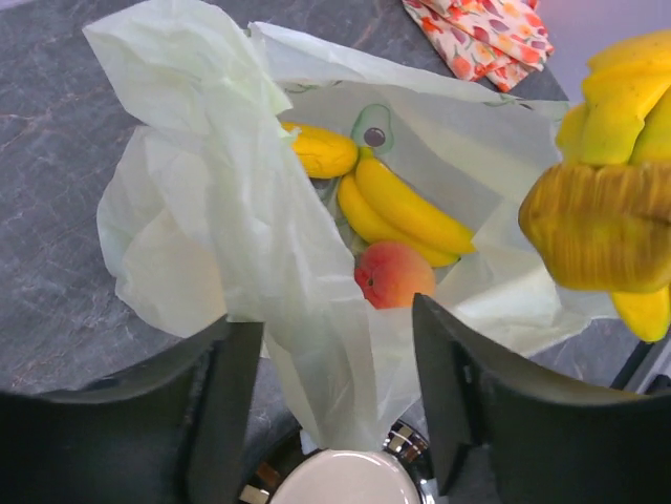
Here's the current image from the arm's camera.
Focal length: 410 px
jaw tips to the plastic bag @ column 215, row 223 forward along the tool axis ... 0.3 in
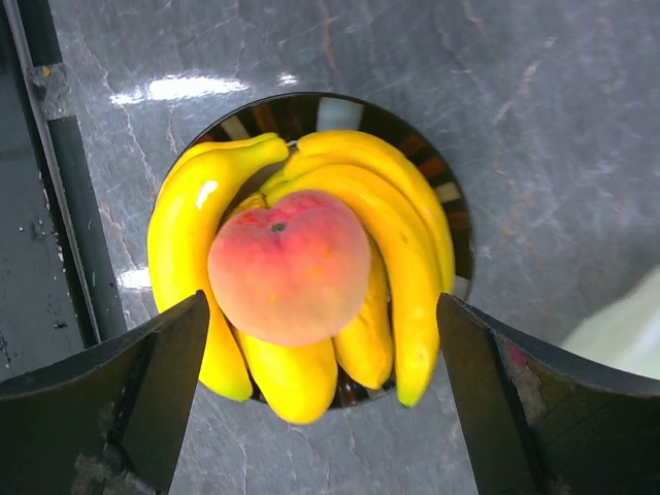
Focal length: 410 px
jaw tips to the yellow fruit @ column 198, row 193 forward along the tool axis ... 3.0 in
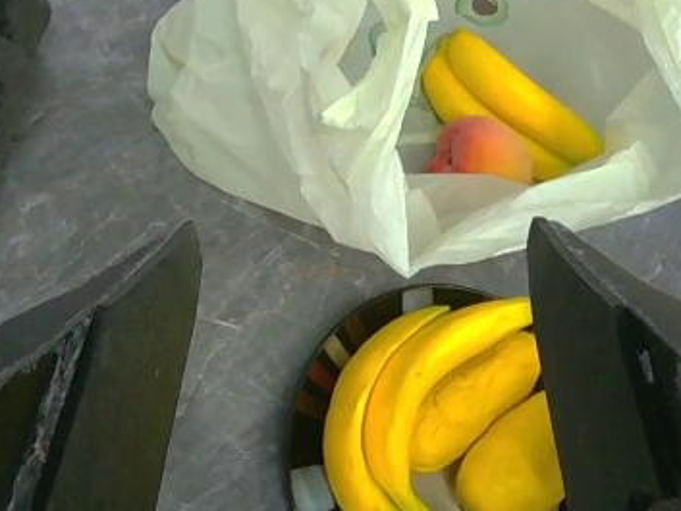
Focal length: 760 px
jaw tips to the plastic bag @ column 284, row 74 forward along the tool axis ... 6.8 in
